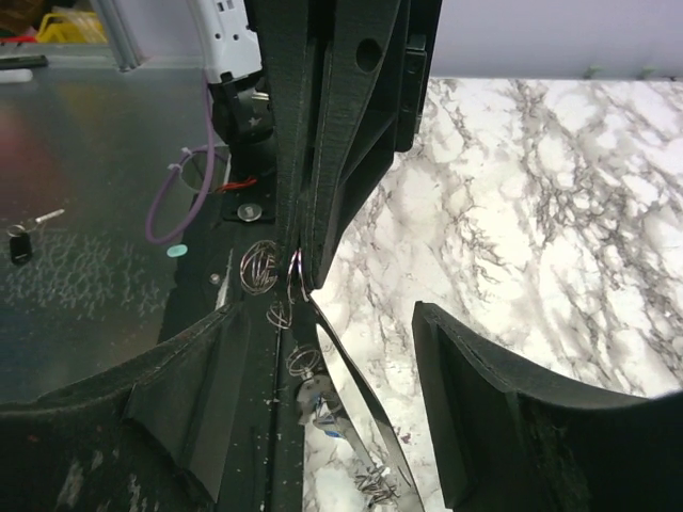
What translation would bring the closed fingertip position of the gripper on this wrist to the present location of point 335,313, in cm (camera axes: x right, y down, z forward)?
(-0.4, 3.9, 30.7)

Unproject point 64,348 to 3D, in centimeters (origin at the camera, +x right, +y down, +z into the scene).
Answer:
(-28.9, 9.2, 42.6)

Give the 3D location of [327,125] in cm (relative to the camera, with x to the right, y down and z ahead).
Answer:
(-0.6, -4.4, 13.9)

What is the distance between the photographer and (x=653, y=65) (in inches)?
30.39

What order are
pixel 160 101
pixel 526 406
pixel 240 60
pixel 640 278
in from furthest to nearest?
pixel 160 101, pixel 640 278, pixel 240 60, pixel 526 406

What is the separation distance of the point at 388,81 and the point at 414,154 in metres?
0.464

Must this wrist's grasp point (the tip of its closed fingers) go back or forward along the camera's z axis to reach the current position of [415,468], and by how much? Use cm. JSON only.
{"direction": "forward", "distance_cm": 21.9}

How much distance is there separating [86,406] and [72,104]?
77.5 cm

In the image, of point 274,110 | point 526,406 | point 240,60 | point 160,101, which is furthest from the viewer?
point 160,101

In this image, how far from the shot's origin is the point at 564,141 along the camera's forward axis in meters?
0.630

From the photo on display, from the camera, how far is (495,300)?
1.533ft

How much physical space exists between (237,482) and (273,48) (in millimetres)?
353

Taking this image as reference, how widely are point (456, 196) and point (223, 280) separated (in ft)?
1.039

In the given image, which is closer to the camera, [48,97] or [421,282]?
[421,282]

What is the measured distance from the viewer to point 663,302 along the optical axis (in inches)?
18.45

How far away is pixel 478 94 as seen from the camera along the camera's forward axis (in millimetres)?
696

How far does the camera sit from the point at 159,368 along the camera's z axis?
3.42 inches

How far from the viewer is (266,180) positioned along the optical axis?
56.1cm

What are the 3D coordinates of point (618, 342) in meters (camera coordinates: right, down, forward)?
(0.290, 0.089, 0.439)

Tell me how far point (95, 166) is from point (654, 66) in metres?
0.977

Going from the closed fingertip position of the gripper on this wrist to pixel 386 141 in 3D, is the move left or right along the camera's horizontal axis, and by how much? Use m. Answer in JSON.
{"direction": "right", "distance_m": 0.024}

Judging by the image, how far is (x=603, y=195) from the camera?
1.854 feet

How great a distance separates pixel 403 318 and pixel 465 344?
35.8cm

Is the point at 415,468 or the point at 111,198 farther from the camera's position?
the point at 111,198

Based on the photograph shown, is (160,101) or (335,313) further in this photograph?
(160,101)

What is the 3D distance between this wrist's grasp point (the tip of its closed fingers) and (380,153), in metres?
0.080

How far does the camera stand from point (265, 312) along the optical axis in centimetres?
45.8
